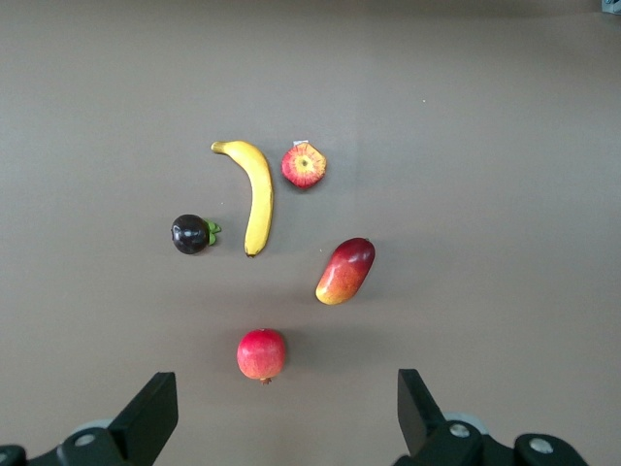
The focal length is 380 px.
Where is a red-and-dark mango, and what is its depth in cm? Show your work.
Location: (346, 271)
Edge pixels: (330, 303), (363, 237)
Span in pixels = √((363 − 330)² + (303 − 237)²) = 74 px
True span ≈ 11.6 cm
Distance = focal length × true span ÷ span in pixels = 380 × 11.6 ÷ 74 = 59.6 cm
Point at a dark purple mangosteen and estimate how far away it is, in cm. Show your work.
Location: (191, 234)
Edge pixels: (172, 227), (214, 243)
Span in pixels = √((214 − 172)² + (243 − 227)²) = 45 px
True span ≈ 6.9 cm
Distance = focal length × true span ÷ span in pixels = 380 × 6.9 ÷ 45 = 58.3 cm
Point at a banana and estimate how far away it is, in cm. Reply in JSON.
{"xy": [254, 194], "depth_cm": 59.1}
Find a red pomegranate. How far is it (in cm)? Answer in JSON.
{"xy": [260, 354], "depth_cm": 57.8}
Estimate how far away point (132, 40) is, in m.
0.594
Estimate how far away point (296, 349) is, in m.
0.645
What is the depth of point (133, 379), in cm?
64.5
